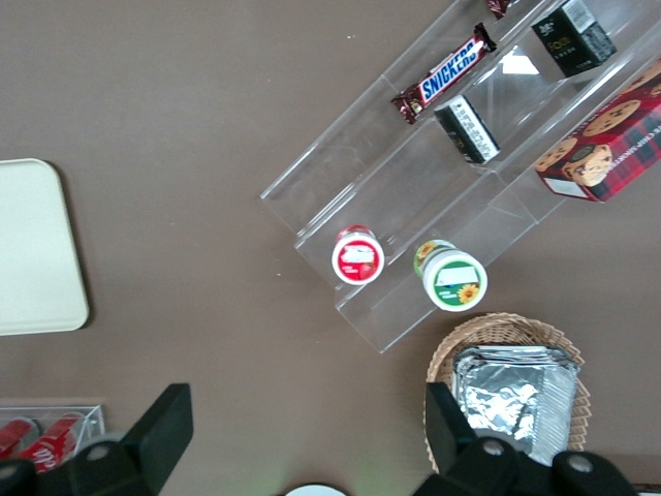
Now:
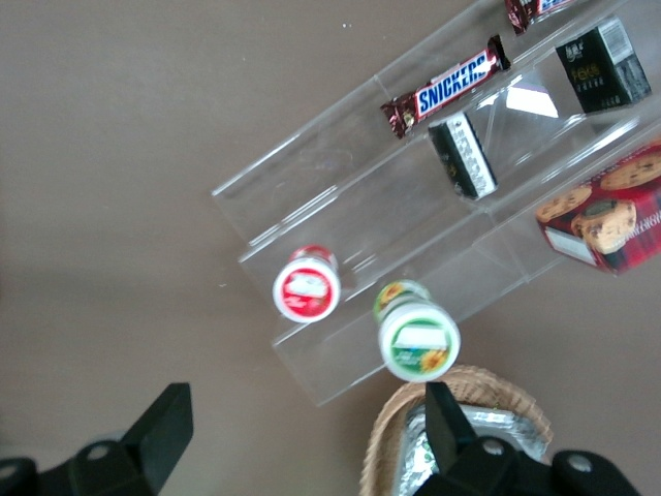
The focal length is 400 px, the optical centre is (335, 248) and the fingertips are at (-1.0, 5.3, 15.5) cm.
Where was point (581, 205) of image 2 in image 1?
[569, 152]
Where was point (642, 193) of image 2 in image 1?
[613, 134]
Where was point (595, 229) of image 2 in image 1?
[580, 168]
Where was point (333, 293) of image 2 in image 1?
[379, 258]
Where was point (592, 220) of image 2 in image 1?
[577, 162]
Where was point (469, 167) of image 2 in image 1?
[474, 138]
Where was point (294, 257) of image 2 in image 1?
[341, 236]
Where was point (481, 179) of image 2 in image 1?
[485, 146]
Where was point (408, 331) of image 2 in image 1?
[445, 272]
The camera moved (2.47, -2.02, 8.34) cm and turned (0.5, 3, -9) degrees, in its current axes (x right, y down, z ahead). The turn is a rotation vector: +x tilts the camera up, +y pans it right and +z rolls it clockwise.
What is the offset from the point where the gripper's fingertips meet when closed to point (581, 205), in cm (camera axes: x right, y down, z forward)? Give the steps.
Match in image 1: (569, 152)
Lens distortion: small
With the camera's turn undone = (569, 152) rotated by (-0.5, -3, 9) degrees = (553, 193)
Parallax in x = 553 - 581 = -28 px
Pixels from centre = 553 - 335 = 218 px
Depth = (focal length × move right - pixels from centre × move ahead) / parallax = (400 × 2.47 - 218 × 8.34) / (-28) = (988 - 1818.12) / (-28) = -830.12 / (-28) = 29.6 cm
Right of the camera ≈ 18.4 cm
Down from the camera ≈ -3.3 cm
From the fingertips = (right, down, depth) - fingertips = (18.4, -3.3, 29.6) - (-1.0, 5.3, 15.5) = (19.4, -8.6, 14.1) cm
Between the fingers? no
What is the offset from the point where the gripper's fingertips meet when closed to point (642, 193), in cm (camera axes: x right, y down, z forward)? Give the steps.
Match in image 1: (613, 134)
Lens distortion: small
With the camera's turn undone = (613, 134) rotated by (-0.5, -3, 9) degrees = (596, 183)
Parallax in x = 596 - 642 = -46 px
Pixels from centre = 596 - 335 = 261 px
Depth = (focal length × move right - pixels from centre × move ahead) / parallax = (400 × 2.47 - 261 × 8.34) / (-46) = (988 - 2176.74) / (-46) = -1188.74 / (-46) = 25.8 cm
Right of the camera ≈ 20.1 cm
Down from the camera ≈ -3.6 cm
From the fingertips = (right, down, depth) - fingertips = (20.1, -3.6, 25.8) - (-1.0, 5.3, 15.5) = (21.1, -8.9, 10.3) cm
Between the fingers? no
